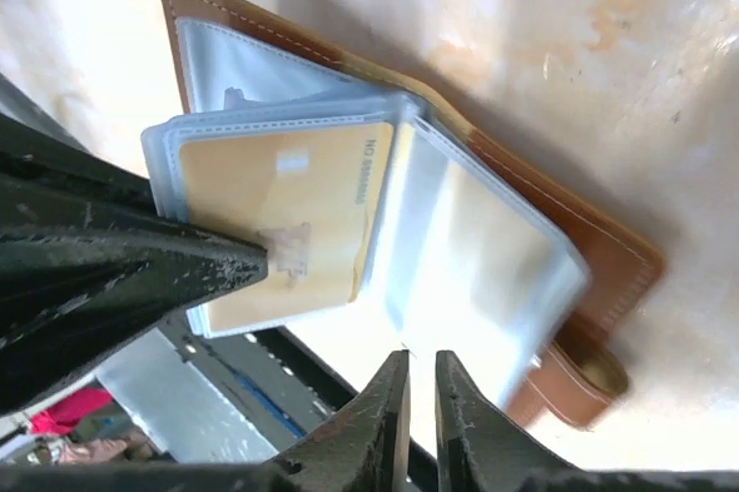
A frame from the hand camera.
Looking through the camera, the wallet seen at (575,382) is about 6 inches away.
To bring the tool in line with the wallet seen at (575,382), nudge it right.
